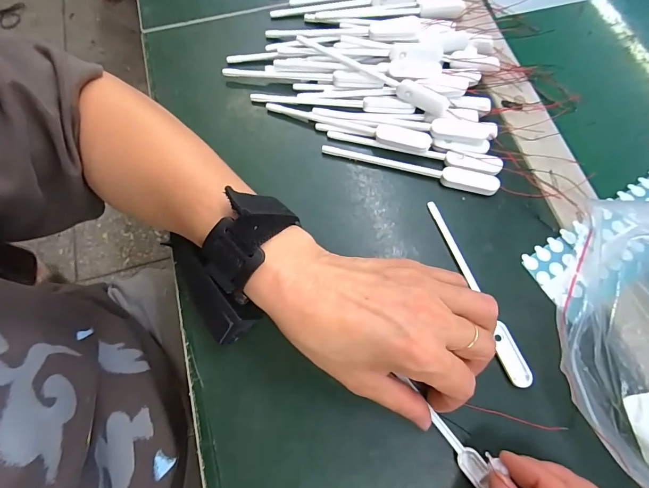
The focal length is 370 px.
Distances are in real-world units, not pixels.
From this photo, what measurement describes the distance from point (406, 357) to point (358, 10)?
0.34 meters

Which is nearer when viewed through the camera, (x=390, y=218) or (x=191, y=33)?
(x=390, y=218)

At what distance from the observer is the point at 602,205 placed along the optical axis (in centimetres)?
29.1

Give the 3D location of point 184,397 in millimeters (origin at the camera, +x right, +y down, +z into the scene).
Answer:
(-152, 167, 400)

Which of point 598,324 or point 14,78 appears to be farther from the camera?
point 598,324

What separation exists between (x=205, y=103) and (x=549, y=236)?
12.41 inches

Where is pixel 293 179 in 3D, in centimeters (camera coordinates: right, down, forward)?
(-2.6, -5.4, 31.0)

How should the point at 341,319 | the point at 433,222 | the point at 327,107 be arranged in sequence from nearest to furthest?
the point at 341,319
the point at 433,222
the point at 327,107

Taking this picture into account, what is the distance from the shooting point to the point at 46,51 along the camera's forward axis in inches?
9.70

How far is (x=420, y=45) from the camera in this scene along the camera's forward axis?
0.32 m

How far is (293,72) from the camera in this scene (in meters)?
0.33

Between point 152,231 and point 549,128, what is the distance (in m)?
1.02

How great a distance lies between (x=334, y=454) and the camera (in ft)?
0.78

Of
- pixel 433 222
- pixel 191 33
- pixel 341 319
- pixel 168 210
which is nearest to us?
pixel 341 319

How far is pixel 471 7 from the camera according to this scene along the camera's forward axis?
353 mm

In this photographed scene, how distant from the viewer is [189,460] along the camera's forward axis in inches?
15.04

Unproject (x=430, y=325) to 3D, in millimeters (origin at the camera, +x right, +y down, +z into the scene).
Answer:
(56, 43, 193)

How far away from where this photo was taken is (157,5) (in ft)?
1.22

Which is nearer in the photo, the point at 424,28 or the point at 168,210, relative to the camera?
the point at 168,210

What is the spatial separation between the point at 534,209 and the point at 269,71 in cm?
25.7

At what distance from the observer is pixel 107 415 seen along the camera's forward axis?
0.31 metres

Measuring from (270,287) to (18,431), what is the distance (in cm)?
15.2

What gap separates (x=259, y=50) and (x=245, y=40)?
2.4cm
